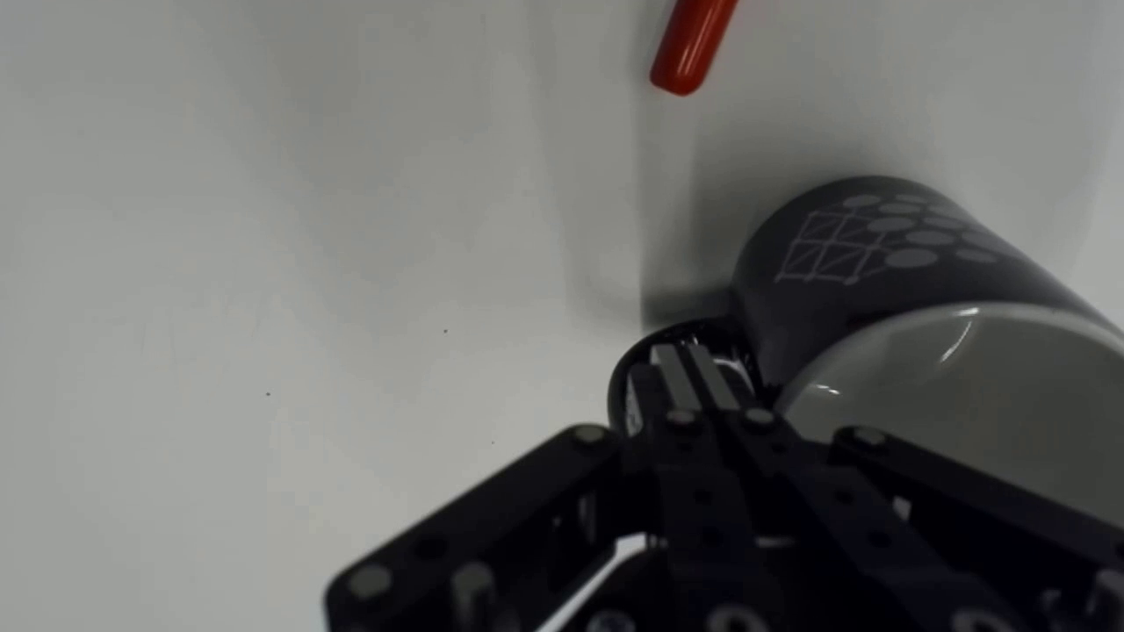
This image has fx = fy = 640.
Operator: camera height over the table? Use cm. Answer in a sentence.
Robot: The camera is 22.3 cm above the table.
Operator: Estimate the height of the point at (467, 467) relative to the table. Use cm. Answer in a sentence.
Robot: Relative to the table, the height of the point at (467, 467) is 0.0 cm.
